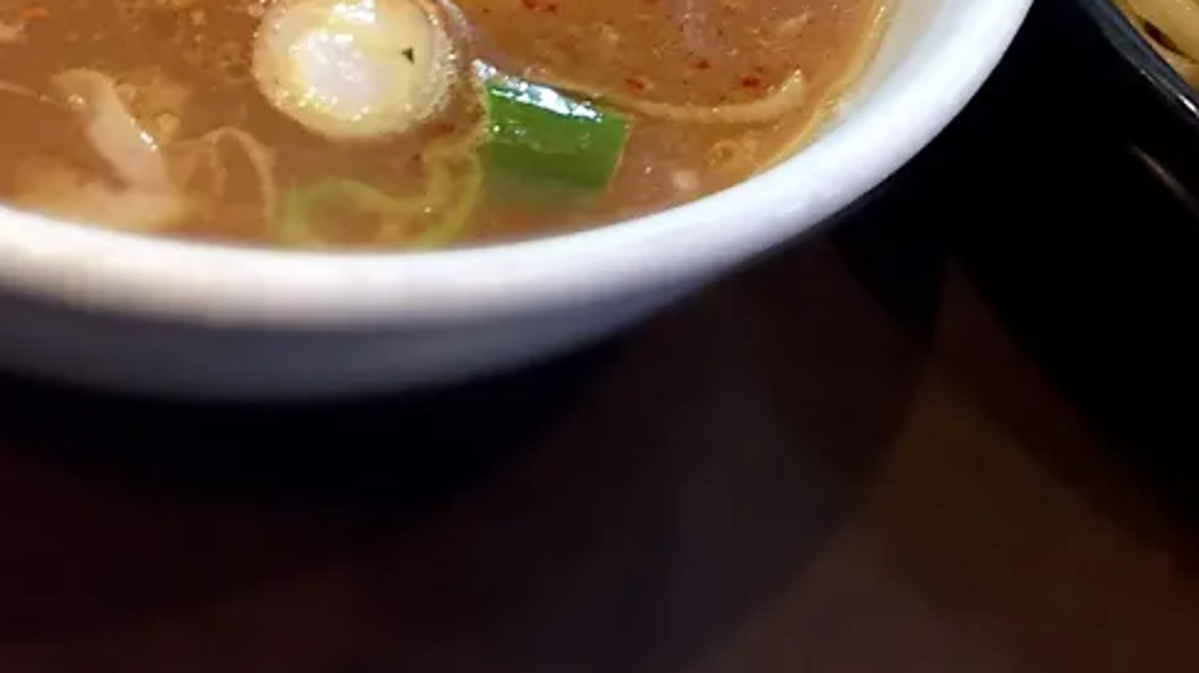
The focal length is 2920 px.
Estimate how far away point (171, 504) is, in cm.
26.3
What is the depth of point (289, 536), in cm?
26.4
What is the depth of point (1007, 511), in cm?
28.8
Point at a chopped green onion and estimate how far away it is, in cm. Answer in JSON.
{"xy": [386, 210], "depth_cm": 25.4}
